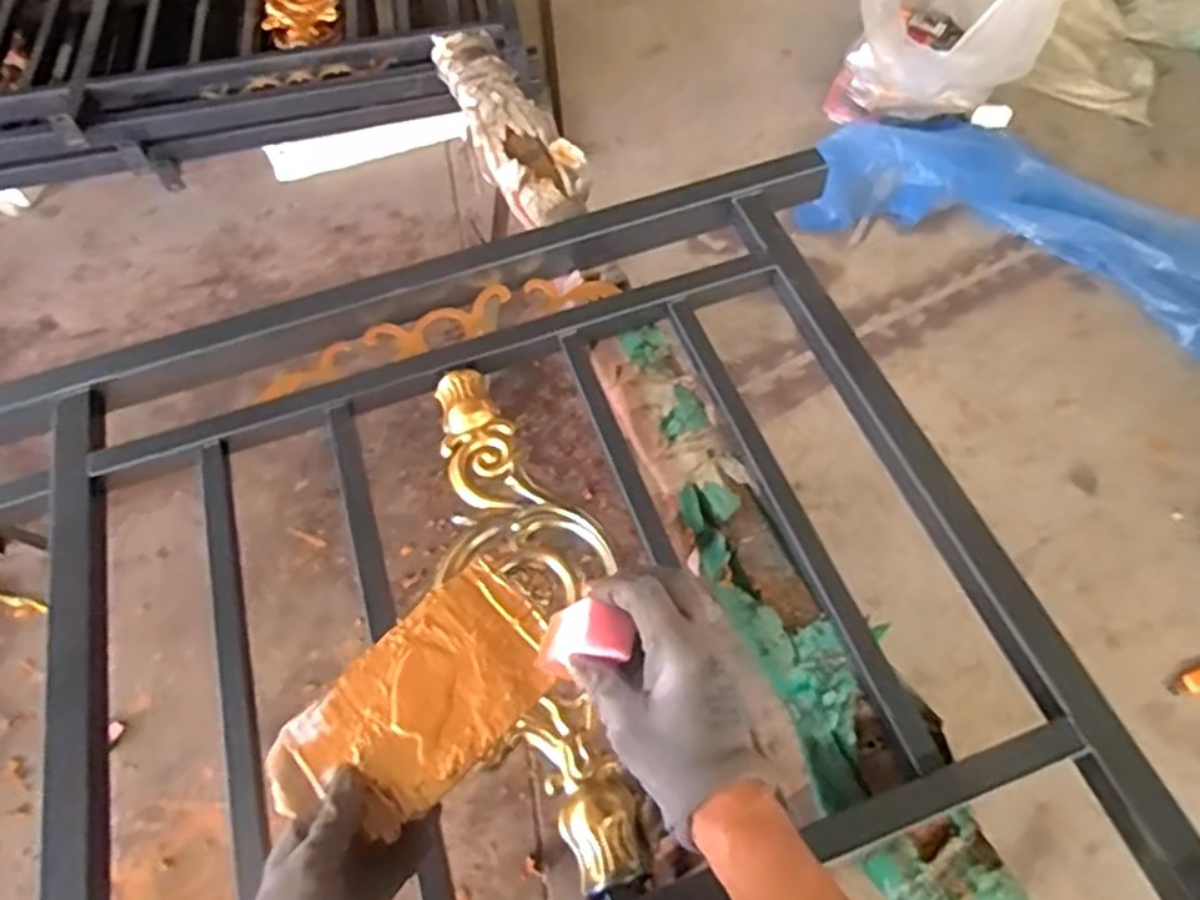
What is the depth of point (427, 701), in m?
0.537
